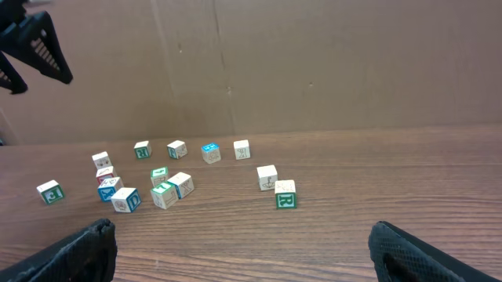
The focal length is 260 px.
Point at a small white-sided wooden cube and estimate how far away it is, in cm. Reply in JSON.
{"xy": [267, 172], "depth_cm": 41.9}
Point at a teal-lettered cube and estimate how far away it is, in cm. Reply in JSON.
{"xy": [49, 190], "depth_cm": 47.0}
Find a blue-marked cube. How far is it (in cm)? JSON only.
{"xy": [112, 184], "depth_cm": 45.2}
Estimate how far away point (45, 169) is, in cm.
61.5
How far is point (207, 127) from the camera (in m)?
0.673
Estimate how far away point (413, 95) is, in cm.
55.0
